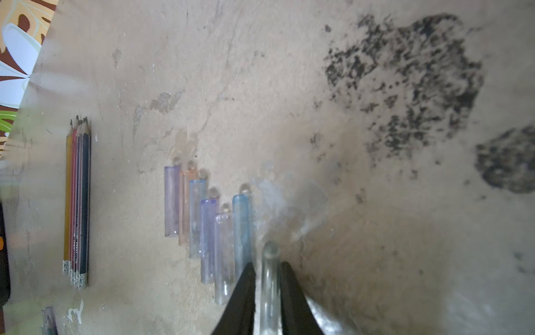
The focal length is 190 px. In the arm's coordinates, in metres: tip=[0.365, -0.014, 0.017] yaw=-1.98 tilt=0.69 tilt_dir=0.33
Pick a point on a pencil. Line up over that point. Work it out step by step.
Pencil: at (69, 136)
Where the gripper would land: (272, 269)
Gap right in the picture ≈ -0.292 m
Gap up in the picture ≈ 0.089 m
Picture right, in the arm's axes = (cos(yaw), sin(yaw)) = (cos(-1.98), sin(-1.98)) = (-0.398, -0.917)
Picture up, in the arm's axes = (-sin(yaw), cos(yaw)) = (0.917, -0.398)
Move = gap right × picture right + gap up × picture up = -0.292 × (-0.398, -0.917) + 0.089 × (0.917, -0.398) = (0.198, 0.232) m
Goal = tip + move = (0.365, -0.014) + (0.198, 0.232) = (0.563, 0.218) m
Length of the move = √(0.198² + 0.232²) = 0.305 m
Lined up before the move (within 0.02 m)? 0.305 ≥ 0.02, so no
